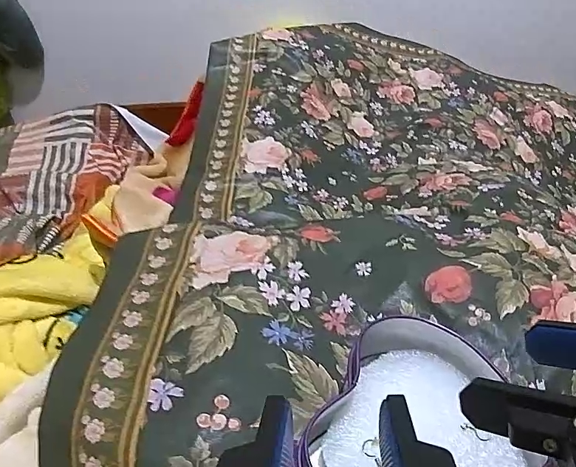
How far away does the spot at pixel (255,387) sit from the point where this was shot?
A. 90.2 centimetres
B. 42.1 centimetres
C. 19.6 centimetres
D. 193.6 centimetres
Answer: C.
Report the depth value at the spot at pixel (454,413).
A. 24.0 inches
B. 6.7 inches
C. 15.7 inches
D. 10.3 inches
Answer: B.
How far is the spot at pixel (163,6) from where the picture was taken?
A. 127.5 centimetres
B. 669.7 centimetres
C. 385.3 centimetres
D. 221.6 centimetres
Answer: A.
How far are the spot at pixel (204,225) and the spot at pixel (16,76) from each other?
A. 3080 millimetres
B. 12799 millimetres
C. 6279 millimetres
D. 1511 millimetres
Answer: D.
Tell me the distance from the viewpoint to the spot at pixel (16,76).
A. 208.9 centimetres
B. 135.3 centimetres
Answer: B.
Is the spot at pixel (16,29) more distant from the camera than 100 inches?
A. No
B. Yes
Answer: A.
